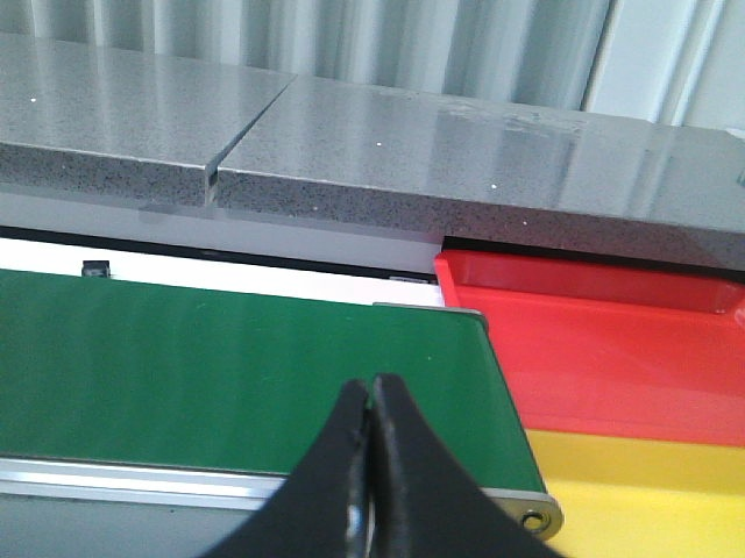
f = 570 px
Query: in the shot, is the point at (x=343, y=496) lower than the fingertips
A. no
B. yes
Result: B. yes
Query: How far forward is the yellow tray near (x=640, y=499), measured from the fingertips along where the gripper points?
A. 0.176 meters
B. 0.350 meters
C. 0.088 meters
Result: A. 0.176 meters
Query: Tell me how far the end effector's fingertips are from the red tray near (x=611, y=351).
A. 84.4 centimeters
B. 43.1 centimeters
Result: B. 43.1 centimeters
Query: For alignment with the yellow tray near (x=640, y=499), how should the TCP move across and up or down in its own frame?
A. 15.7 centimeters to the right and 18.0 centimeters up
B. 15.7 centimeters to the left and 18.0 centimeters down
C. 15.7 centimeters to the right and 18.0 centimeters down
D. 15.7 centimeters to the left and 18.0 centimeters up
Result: C. 15.7 centimeters to the right and 18.0 centimeters down
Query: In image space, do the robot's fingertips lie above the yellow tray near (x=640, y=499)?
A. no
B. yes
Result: B. yes
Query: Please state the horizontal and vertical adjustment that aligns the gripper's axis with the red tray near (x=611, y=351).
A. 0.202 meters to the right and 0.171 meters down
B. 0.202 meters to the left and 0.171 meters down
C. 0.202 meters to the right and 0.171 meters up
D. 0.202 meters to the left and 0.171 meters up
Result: A. 0.202 meters to the right and 0.171 meters down
